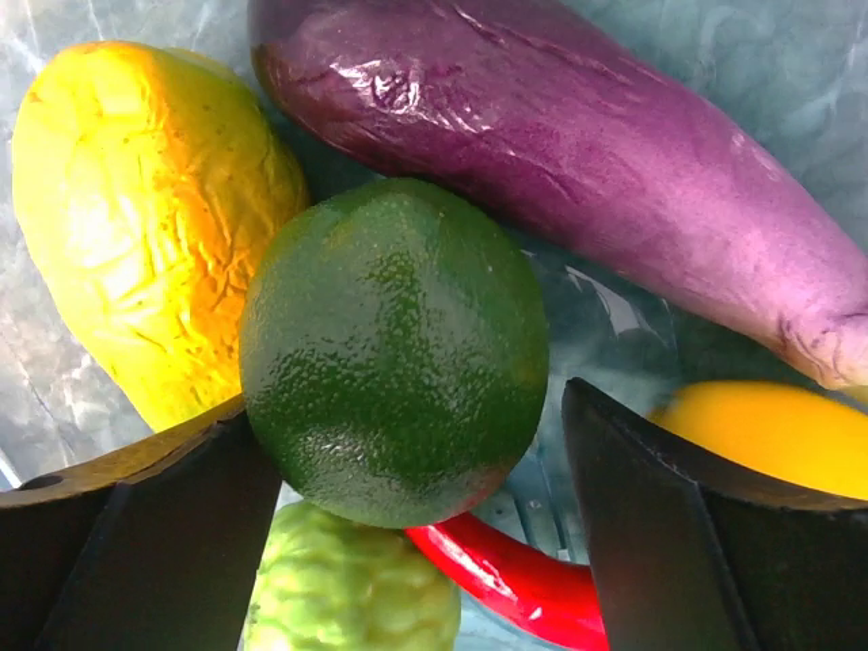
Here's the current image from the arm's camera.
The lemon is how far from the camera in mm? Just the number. 112
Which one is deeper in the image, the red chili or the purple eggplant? red chili
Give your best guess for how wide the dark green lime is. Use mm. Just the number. 58
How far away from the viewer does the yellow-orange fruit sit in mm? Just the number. 106
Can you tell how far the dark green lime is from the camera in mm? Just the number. 89
